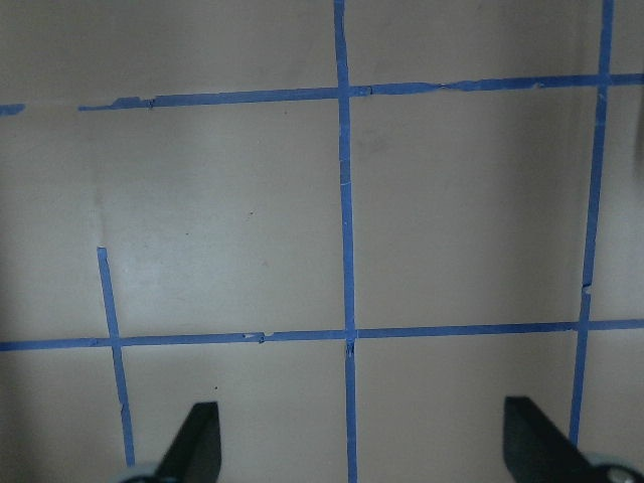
Question: In this picture, how far from the camera is the spot at pixel [172, 85]?
A) 29.2 centimeters
B) 43.3 centimeters
Answer: B

Question: how far away is the spot at pixel [453, 195] from the camera in this shot
A) 9.8 centimeters
B) 16.3 centimeters
C) 45.1 centimeters
D) 27.1 centimeters
Answer: C

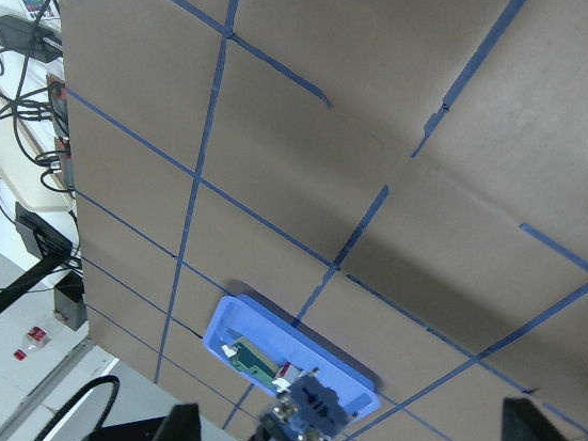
Question: In this picture, how far from the camera is the spot at pixel [38, 12]?
A) 206.2 centimeters
B) 438.7 centimeters
C) 97.0 centimeters
Answer: C

Question: how far away is the spot at pixel [350, 26] from the camera in this shot
A) 46.3 centimeters
B) 98.6 centimeters
Answer: A

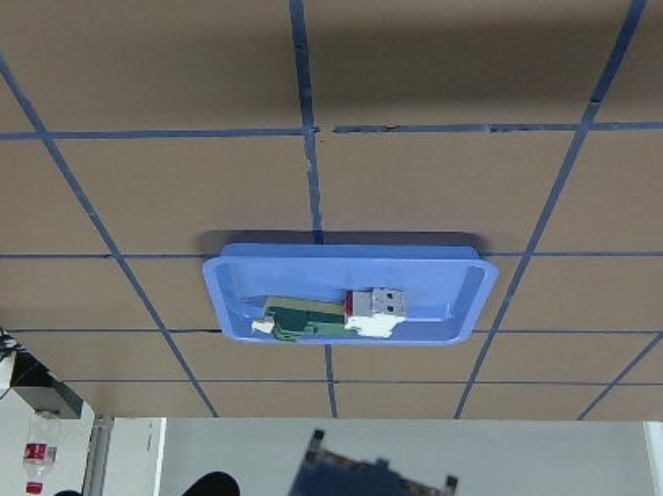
Question: In this picture, how far from the camera is the spot at pixel [126, 363]?
A) 190.9 centimeters
B) 122.1 centimeters
Answer: B

Question: how far away is the spot at pixel [167, 416] from the camera in this shot
A) 150.3 centimeters
B) 69.2 centimeters
Answer: A

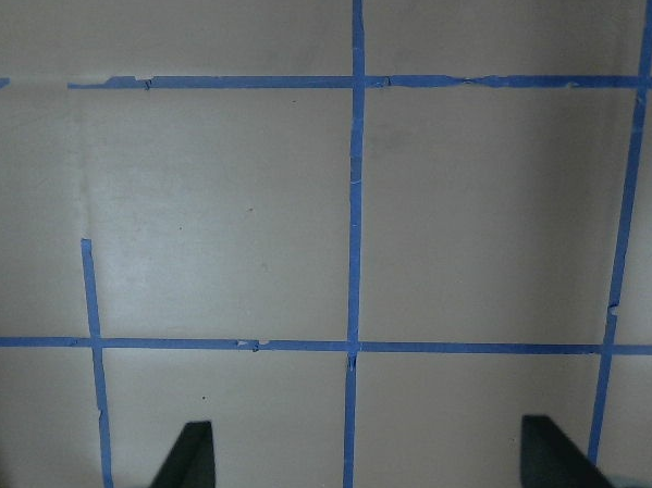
Question: In this picture, how far from the camera is the spot at pixel [638, 476]?
A) 24.0 centimeters
B) 49.9 centimeters
Answer: B

Question: how far away is the spot at pixel [295, 457] from the camera in this shot
A) 50.6 centimeters
B) 27.7 centimeters
C) 92.3 centimeters
Answer: A

